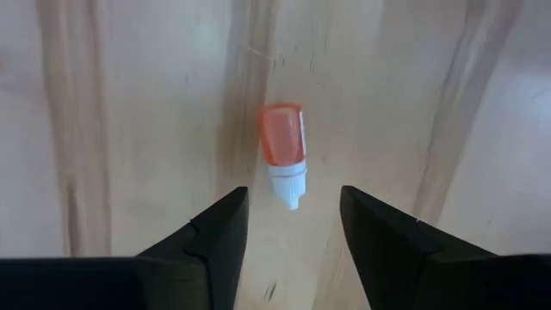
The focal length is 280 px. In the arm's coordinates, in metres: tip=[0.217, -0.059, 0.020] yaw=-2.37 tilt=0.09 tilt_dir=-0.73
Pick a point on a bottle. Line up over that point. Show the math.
Bottle: at (281, 123)
Going straight down, the gripper lands at: (298, 183)
Offset right in the image: about -0.008 m
Offset up in the image: about 0.026 m
Image right, in the arm's axes = (cos(yaw), sin(yaw)) = (cos(-2.37), sin(-2.37)) = (-0.717, -0.697)
Image up, in the arm's axes = (-sin(yaw), cos(yaw)) = (0.697, -0.717)
Move = offset right * image right + offset up * image up = -0.008 * (-0.717, -0.697) + 0.026 * (0.697, -0.717) = (0.024, -0.013) m
Target = tip + move = (0.217, -0.059) + (0.024, -0.013) = (0.241, -0.072) m
Distance to move = sqrt(0.024^2 + (-0.013)^2) = 0.027 m
Lined up to begin with (within 0.02 m)? 0.027 >= 0.02, so no
